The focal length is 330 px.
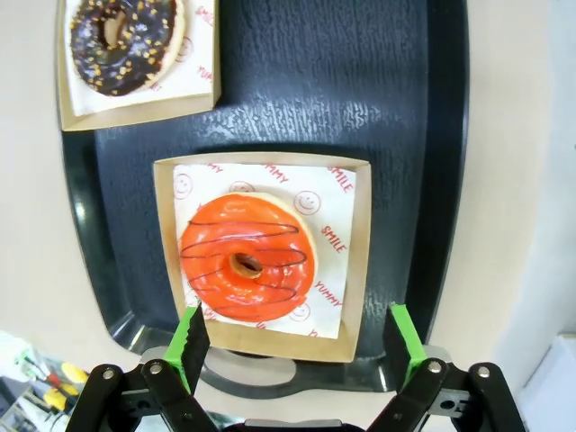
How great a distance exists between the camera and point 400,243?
21.9 cm

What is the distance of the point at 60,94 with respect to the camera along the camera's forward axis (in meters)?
0.186

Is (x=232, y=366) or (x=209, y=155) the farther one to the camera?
(x=232, y=366)

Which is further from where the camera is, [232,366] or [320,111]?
[232,366]

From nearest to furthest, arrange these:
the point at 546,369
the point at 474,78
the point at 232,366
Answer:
the point at 474,78 < the point at 232,366 < the point at 546,369

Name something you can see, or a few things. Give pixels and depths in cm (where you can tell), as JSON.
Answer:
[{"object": "dark chocolate donut", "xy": [123, 31], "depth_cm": 16.1}, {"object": "black plastic tray", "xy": [433, 135], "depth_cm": 18.5}, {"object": "glossy red ring donut", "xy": [247, 267]}]

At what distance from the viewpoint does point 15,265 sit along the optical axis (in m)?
0.320

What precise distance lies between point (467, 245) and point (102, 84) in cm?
27.9

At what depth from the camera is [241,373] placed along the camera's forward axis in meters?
0.279

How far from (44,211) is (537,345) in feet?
6.062

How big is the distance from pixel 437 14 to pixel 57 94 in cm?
29.5

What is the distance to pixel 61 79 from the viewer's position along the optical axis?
0.600ft

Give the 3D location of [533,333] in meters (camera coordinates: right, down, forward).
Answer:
(1.160, 0.518, 1.178)

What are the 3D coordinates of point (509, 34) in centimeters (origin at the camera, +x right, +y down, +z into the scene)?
(15.0, -12.9, 15.7)

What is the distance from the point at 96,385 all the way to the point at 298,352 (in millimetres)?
180

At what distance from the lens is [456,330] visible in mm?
242

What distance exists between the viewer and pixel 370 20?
0.170 metres

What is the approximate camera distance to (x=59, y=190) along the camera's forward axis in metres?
0.261
